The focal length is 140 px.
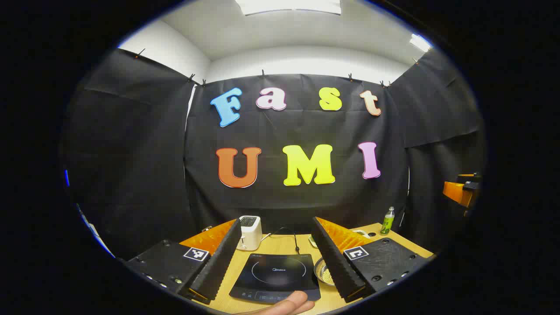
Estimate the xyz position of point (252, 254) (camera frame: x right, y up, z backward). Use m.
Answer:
(-0.118, -0.487, -0.483)

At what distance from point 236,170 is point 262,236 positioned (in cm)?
52.0

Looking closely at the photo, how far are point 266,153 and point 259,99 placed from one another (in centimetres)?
47.4

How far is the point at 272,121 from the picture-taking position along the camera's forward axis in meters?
0.947

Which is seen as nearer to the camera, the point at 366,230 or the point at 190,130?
the point at 366,230

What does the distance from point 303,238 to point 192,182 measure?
86.4cm

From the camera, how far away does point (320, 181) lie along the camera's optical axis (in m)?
0.889

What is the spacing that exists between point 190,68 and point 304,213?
87.30 inches

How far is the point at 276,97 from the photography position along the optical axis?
3.166ft

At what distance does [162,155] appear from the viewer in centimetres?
69.3

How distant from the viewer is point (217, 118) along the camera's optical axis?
95.8 cm

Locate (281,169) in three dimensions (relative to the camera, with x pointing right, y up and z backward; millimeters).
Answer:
(15, -77, -907)

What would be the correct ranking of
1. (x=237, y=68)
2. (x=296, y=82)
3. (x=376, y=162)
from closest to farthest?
(x=376, y=162)
(x=296, y=82)
(x=237, y=68)

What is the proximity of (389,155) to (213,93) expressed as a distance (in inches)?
61.23

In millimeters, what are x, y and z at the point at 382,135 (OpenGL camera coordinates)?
(804, 209, -852)

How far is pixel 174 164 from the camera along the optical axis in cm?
77.4

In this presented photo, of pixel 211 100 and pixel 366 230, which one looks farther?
pixel 211 100

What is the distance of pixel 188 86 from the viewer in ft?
2.978

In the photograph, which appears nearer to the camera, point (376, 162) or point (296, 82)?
point (376, 162)

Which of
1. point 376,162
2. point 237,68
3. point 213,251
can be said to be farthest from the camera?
point 237,68

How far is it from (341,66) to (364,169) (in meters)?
1.239

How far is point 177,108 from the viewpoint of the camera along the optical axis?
0.823m

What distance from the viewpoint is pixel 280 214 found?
85.3cm
